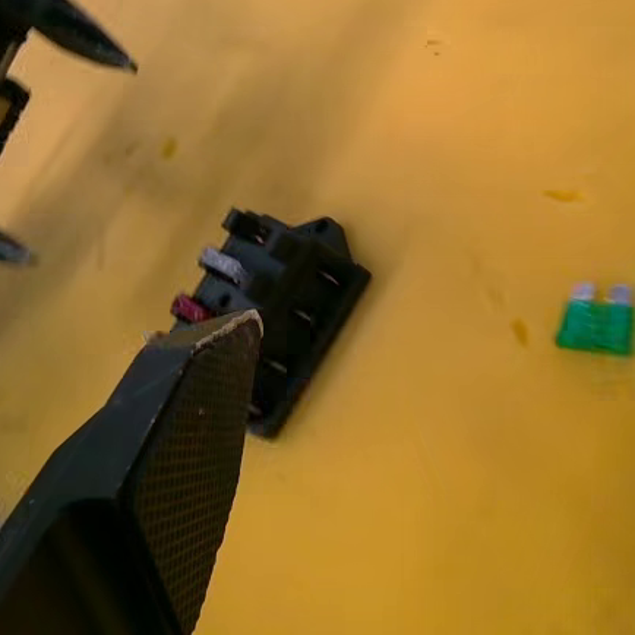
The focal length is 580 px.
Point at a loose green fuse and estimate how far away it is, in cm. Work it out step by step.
Position in the image: (588, 322)
Edge pixels: (563, 315), (634, 321)
Size in the image = √((634 − 563)² + (321 − 315)²) = 71 px
Real size ≈ 1.7 cm
Distance = focal length × real size / size in the image = 580 × 1.7 / 71 = 13.9 cm
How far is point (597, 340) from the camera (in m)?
0.143
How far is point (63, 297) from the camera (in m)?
0.290
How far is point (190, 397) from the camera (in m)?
0.070
